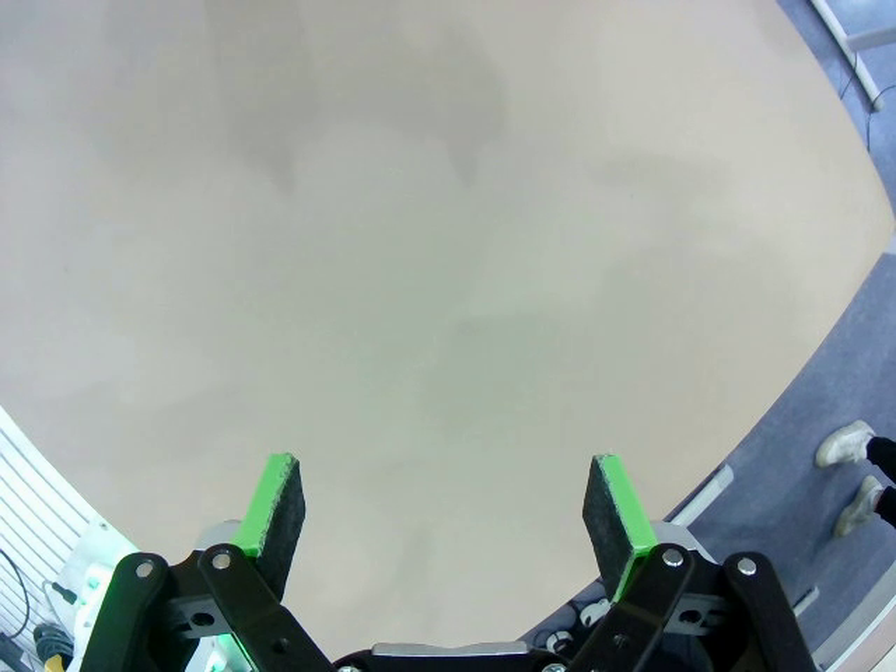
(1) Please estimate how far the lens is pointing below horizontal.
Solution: 77°
